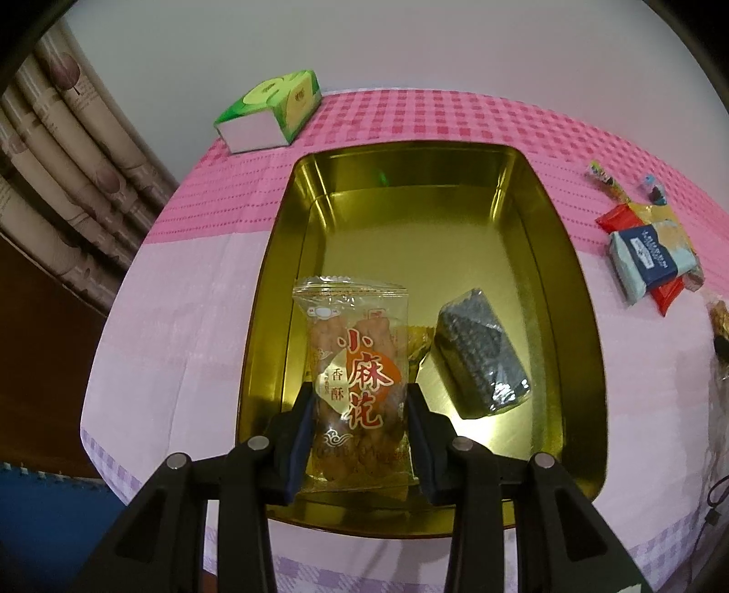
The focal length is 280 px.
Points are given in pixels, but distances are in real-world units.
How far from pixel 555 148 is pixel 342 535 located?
1.352 ft

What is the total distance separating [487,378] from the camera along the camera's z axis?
0.117 metres

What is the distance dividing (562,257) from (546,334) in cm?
5.1

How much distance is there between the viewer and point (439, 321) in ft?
0.460

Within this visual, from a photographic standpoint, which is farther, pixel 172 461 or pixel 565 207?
pixel 565 207

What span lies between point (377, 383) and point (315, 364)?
0.026 meters

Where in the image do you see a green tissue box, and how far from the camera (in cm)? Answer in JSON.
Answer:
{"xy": [273, 109], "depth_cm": 24.0}

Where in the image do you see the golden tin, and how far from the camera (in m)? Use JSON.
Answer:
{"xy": [574, 319], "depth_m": 0.123}

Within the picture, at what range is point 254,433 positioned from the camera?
12.1 centimetres

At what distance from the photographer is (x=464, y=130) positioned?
0.251 metres

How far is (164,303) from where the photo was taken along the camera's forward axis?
221mm

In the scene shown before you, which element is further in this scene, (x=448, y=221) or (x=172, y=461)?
(x=448, y=221)

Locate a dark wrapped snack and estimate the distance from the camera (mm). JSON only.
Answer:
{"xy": [481, 354], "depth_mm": 122}

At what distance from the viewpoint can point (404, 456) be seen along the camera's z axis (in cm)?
10.3

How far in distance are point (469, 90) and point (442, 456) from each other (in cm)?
45.6

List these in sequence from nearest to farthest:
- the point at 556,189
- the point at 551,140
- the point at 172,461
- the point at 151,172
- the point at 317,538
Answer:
the point at 172,461
the point at 317,538
the point at 556,189
the point at 551,140
the point at 151,172

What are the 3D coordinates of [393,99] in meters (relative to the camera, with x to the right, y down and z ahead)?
(0.049, -0.301, 0.306)

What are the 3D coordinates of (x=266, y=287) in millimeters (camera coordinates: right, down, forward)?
(-51, -15, 148)

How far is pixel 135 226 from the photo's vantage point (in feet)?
1.819

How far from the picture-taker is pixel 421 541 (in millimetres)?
117
